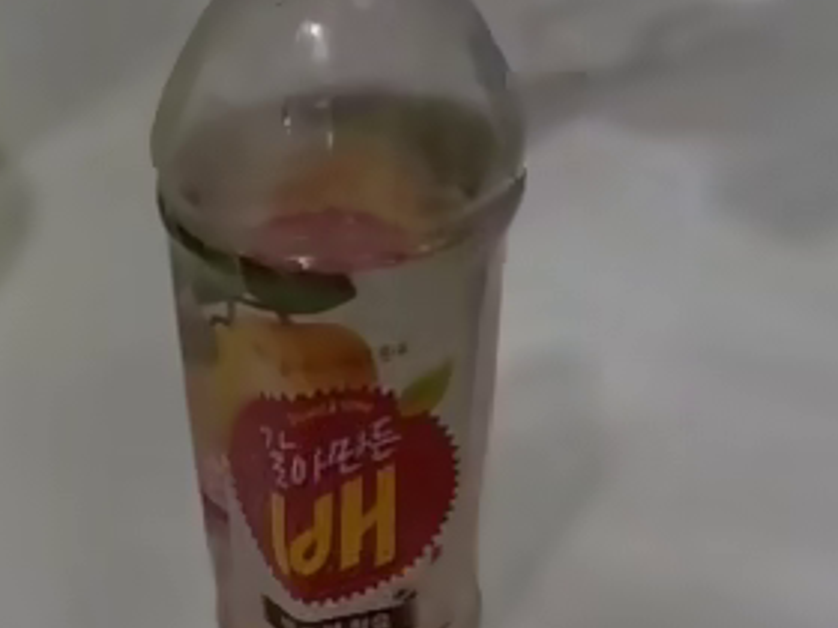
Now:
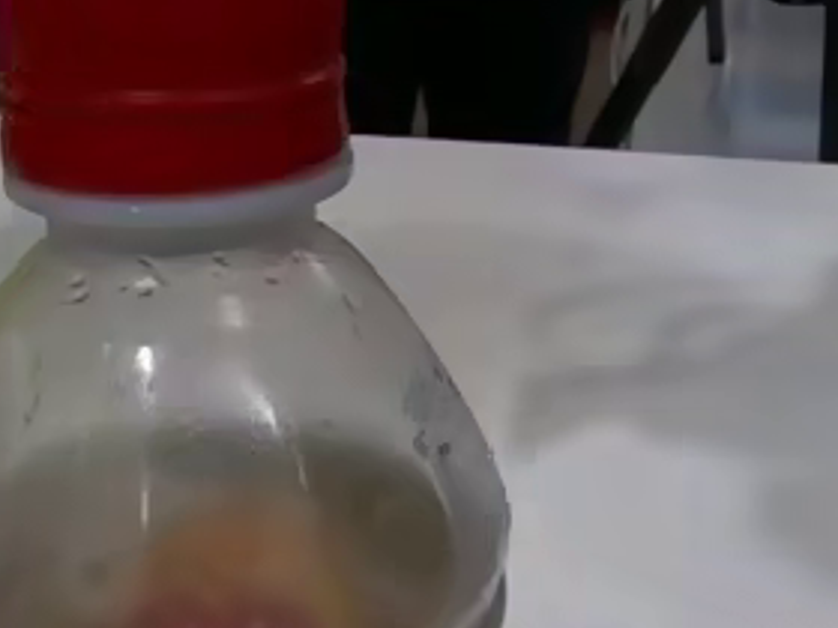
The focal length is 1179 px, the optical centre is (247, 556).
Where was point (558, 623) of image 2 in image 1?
[553, 280]
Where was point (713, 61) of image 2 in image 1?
out of view
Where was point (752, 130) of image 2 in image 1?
out of view
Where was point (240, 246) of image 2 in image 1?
out of view
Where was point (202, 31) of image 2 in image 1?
out of view
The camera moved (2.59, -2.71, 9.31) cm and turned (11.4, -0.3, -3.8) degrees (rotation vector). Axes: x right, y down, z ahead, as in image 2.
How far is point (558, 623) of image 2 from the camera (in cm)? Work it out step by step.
In image 1: (553, 280)
Lens distortion: small
With the camera's turn undone = (553, 280) rotated by (-11.4, 0.3, 3.8) degrees = (562, 539)
Disparity in y = 539 - 623 = -84 px
Pixels from centre = 539 - 556 = -17 px
Depth = (focal length * move down - pixels from centre * move ahead) / disparity = (1179 * (-2.71) - (-17) * 9.31) / (-84) = (-3195.09 - (-158.27)) / (-84) = -3036.82 / (-84) = 36.2 cm
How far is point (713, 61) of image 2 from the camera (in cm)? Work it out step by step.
In image 1: out of view, so can't triangulate
Depth ≈ 197.3 cm
